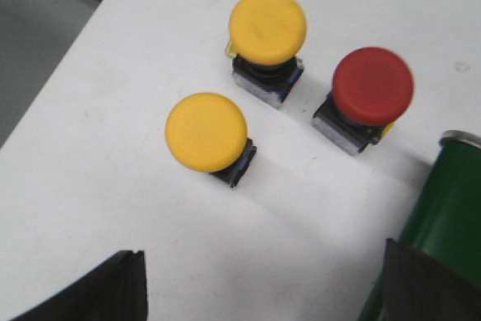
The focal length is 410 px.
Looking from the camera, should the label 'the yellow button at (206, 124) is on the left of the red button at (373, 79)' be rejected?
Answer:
no
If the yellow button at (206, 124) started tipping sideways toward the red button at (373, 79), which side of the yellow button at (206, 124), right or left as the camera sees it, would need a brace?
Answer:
right
